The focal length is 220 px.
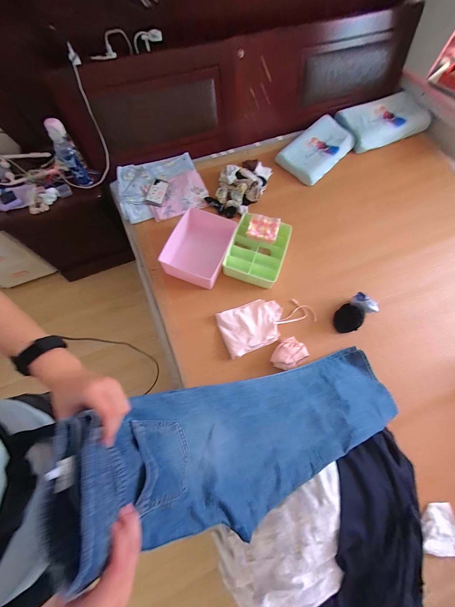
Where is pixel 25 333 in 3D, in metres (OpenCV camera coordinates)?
(-0.308, 0.048, 0.348)

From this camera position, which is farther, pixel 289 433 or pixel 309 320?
pixel 309 320

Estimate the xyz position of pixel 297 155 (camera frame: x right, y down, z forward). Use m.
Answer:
(0.393, -0.810, 1.267)

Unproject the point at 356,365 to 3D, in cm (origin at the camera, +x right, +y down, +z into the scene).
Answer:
(50.4, 24.4, 84.1)

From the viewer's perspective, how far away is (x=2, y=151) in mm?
1063

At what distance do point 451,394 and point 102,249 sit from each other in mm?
1796

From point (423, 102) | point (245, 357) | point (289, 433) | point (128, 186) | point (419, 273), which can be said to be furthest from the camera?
point (423, 102)

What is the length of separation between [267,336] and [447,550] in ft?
2.683

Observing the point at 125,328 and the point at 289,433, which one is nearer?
the point at 289,433

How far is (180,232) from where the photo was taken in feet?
3.431

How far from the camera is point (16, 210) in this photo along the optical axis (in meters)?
1.046

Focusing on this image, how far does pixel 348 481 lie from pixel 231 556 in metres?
0.433

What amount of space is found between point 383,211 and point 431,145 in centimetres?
51.4

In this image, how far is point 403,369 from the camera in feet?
2.821

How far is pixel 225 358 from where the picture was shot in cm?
85.3

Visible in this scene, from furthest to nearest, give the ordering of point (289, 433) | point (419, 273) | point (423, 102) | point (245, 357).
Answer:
point (423, 102)
point (419, 273)
point (245, 357)
point (289, 433)

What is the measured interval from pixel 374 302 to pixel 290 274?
35.3cm

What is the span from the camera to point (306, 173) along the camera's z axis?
124.7 cm

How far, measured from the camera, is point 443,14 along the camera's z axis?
1.123 m

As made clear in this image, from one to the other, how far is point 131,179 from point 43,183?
40.0 centimetres

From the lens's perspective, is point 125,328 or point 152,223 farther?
point 125,328

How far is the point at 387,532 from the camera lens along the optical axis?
577mm

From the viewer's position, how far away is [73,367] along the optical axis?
0.332m
